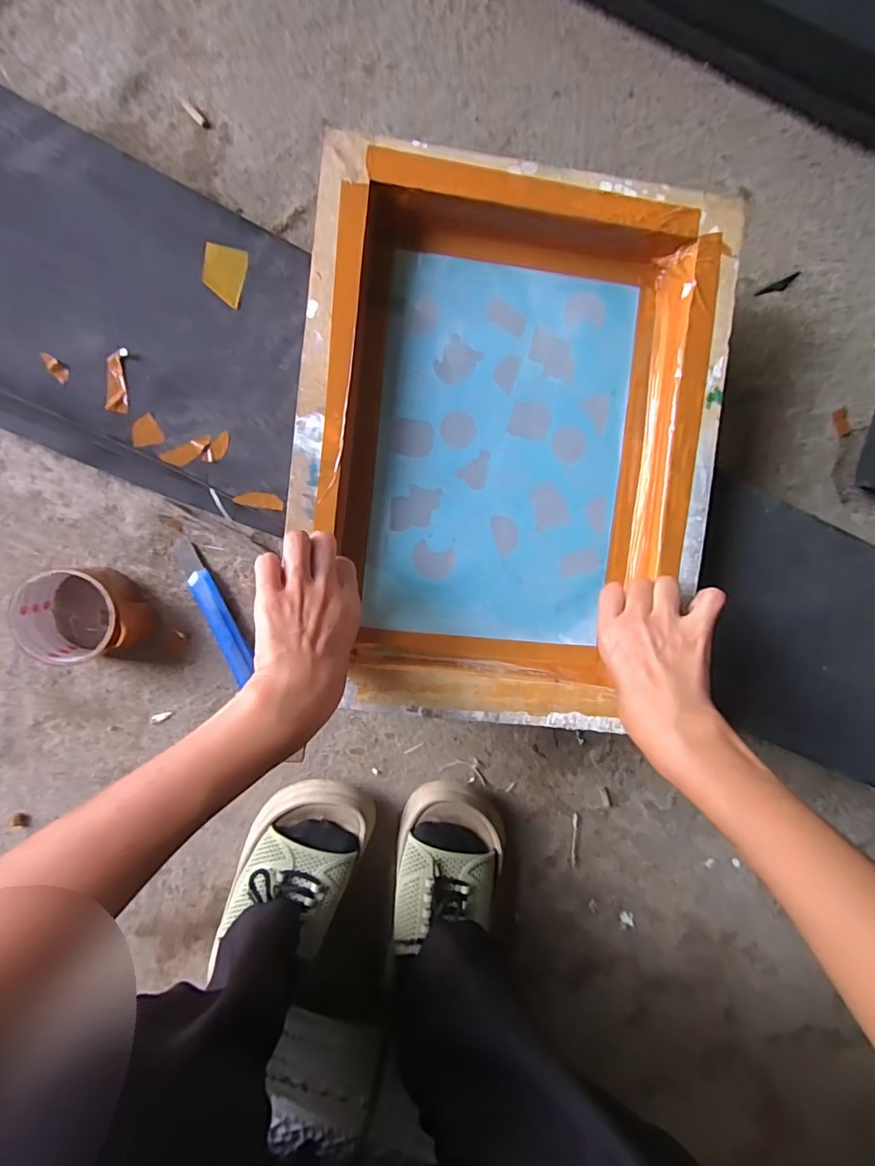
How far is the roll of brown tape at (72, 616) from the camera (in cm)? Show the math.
Opposite edges: (7, 618), (156, 618)
Actual size ≈ 13.2 cm
Apparent size = 156 - 7 = 149 px
Focal length ≈ 490 px
Distance = focal length · actual size / apparent size = 490 · 13.2 / 149 = 43.4 cm
